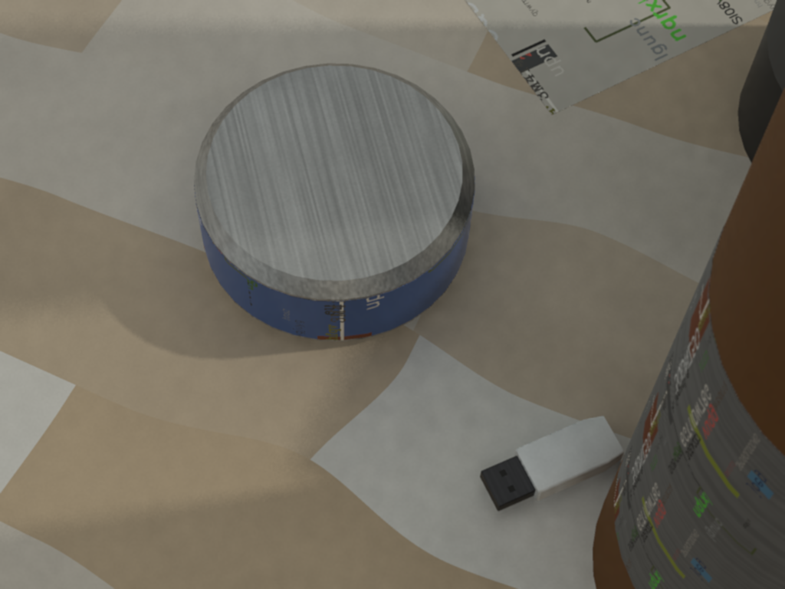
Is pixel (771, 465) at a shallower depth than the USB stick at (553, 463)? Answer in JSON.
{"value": true}
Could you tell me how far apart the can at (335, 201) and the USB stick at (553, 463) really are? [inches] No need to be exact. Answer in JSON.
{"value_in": 4}
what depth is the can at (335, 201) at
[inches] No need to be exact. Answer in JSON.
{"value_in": 17}
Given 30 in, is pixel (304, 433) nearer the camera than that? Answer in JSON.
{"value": true}
